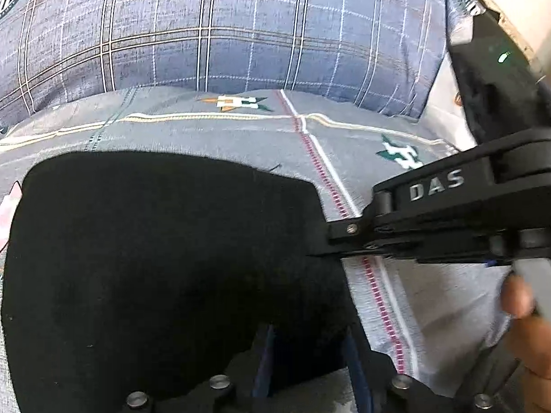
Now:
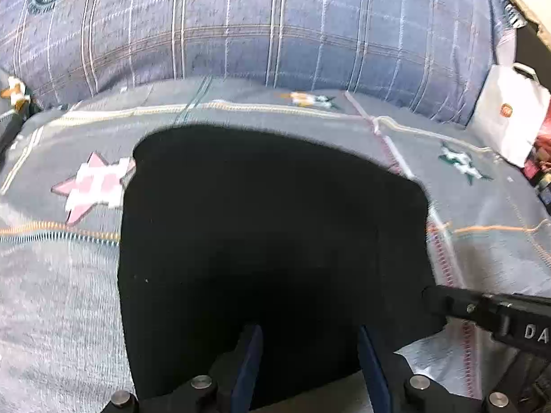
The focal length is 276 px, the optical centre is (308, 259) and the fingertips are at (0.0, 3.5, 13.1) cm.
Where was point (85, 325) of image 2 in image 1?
[3, 362]
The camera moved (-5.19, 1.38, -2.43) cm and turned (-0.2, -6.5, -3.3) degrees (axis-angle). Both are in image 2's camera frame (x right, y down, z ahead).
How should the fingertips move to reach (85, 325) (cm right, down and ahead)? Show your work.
In image 1: (3, 362)
Lens distortion: too large to triangulate
Estimated depth: about 12.9 cm
Right of the camera: about -14.1 cm
Down from the camera: about 4.2 cm
From the fingertips = (right, down, depth) - fingertips = (-14.1, 4.2, 12.9) - (0.0, 3.5, 13.1) = (-14.1, 0.7, -0.2) cm
Between the fingers? no
